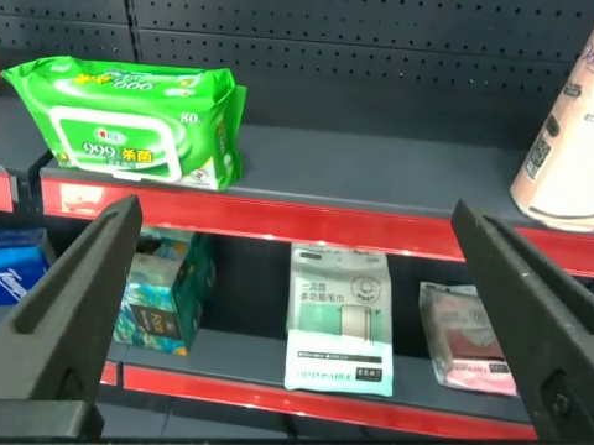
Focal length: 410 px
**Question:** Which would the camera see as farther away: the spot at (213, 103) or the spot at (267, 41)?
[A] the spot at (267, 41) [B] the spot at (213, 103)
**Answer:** [A] the spot at (267, 41)

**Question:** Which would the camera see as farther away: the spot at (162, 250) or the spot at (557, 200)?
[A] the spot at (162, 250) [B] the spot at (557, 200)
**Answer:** [A] the spot at (162, 250)

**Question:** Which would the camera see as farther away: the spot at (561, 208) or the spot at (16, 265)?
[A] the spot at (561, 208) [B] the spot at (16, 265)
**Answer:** [B] the spot at (16, 265)

